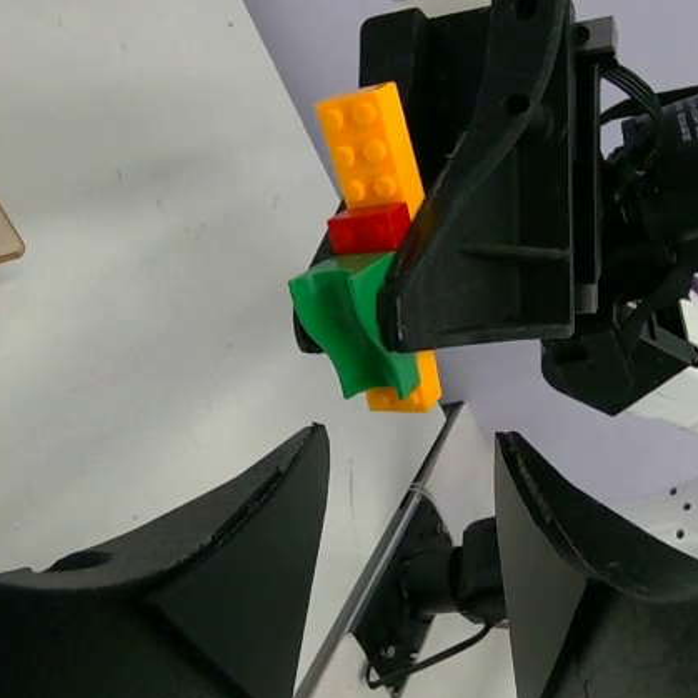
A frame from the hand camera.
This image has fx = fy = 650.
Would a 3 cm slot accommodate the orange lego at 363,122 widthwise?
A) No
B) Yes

B) Yes

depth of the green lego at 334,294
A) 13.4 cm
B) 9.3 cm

A) 13.4 cm

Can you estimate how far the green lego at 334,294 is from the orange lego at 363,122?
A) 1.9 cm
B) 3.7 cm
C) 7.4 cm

B) 3.7 cm

